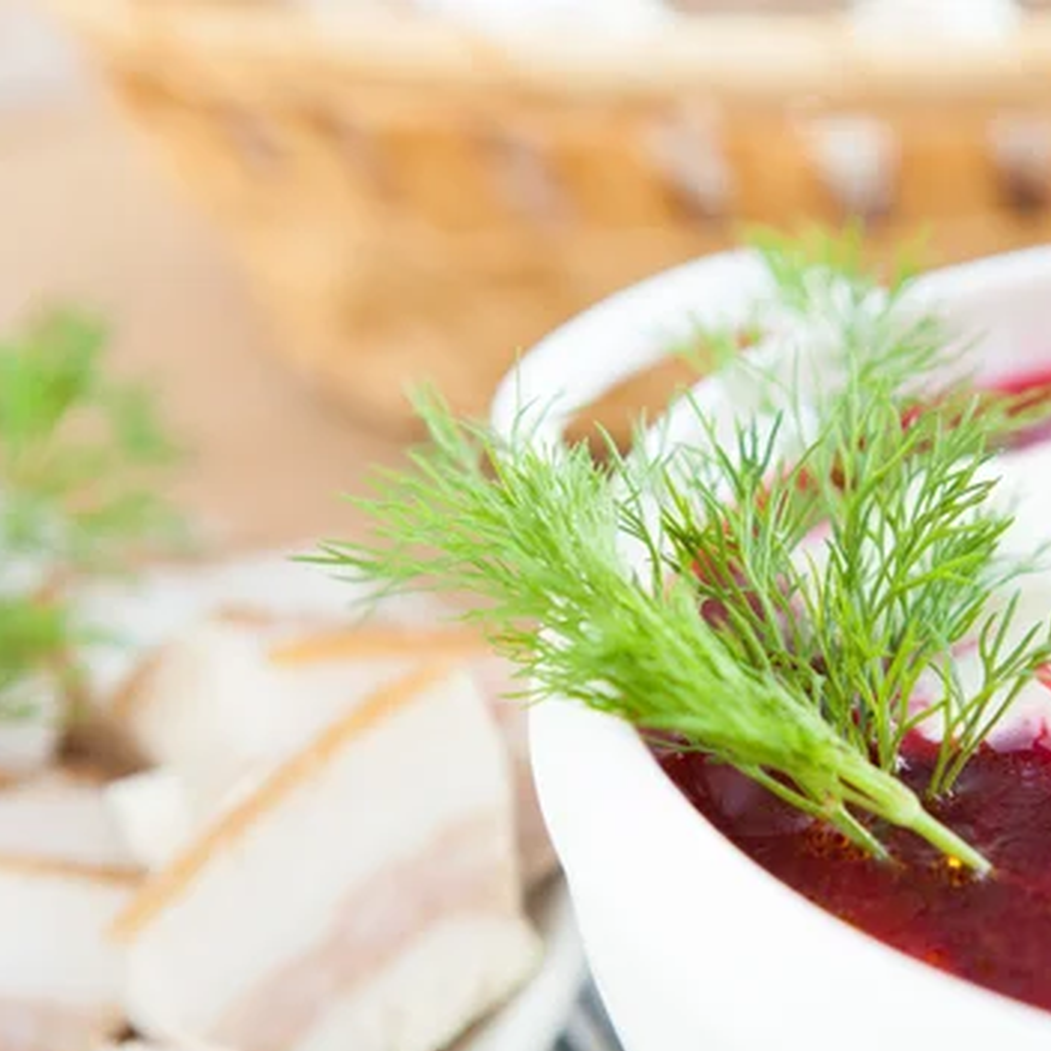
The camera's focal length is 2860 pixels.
Question: Need the farther of the pork belly slice at (347,900) and the green herb garnish at (750,565) from the camera. Use a full sentence.
Answer: Between the green herb garnish at (750,565) and the pork belly slice at (347,900), the one that lies farther from the camera is the pork belly slice.

Question: From the camera, how far is the bowl handle? Use a full sentence.
Answer: The distance between the camera and the bowl handle comes out to 274 millimetres.

Question: Would you say the point at (210,927) is behind the point at (431,168), depth-wise, from the camera's view? Reply YES or NO.
Answer: NO

Question: Give the 3D distance separating the bowl handle at (625,341) and the pork belly slice at (347,900). Use a full sentence.
Answer: Measured point to point, the bowl handle at (625,341) and the pork belly slice at (347,900) are 62 millimetres apart.

